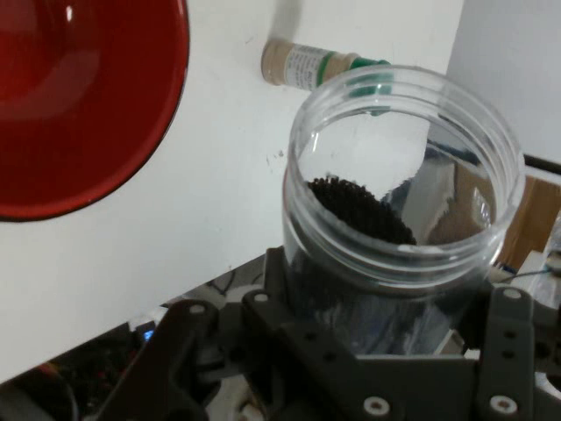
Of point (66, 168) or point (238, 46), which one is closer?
point (66, 168)

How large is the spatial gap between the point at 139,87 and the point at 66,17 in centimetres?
5.0

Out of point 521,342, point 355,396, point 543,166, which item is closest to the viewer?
point 355,396

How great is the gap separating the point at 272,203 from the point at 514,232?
92.7 cm

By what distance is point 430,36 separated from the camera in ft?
2.275

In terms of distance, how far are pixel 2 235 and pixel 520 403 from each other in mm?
287

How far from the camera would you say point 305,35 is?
0.468m

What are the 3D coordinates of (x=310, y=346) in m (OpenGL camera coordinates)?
(0.006, -0.028, -0.110)

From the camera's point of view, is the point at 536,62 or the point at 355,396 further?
the point at 536,62

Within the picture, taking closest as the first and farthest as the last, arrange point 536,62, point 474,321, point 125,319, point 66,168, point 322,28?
point 474,321, point 66,168, point 125,319, point 322,28, point 536,62

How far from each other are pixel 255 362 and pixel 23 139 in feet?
0.646

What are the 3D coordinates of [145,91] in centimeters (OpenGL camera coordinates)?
(-7.3, 6.4, -28.7)

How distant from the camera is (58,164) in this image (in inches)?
10.62

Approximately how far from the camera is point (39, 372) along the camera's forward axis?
64.2cm

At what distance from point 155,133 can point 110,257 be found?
12.3cm

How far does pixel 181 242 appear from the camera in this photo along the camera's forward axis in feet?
1.392

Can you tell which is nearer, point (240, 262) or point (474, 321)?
point (474, 321)

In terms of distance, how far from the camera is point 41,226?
12.54 inches

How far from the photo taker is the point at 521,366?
0.107m

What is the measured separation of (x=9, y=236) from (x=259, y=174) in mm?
228

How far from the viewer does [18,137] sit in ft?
0.889

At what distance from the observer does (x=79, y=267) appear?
13.77 inches

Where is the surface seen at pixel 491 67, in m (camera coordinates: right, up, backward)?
(0.416, 0.283, -1.059)
